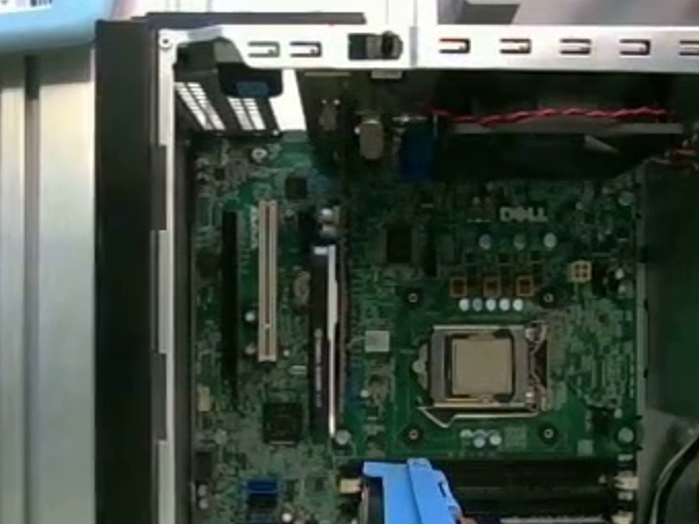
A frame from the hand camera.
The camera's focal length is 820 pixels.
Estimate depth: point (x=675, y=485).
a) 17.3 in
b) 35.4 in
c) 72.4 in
a
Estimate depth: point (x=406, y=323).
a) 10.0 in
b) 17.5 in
b
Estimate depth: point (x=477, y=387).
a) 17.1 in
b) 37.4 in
a
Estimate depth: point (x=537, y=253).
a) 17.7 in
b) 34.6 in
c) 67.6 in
a
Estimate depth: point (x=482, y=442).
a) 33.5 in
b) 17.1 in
b
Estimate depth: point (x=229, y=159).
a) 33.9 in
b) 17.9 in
b
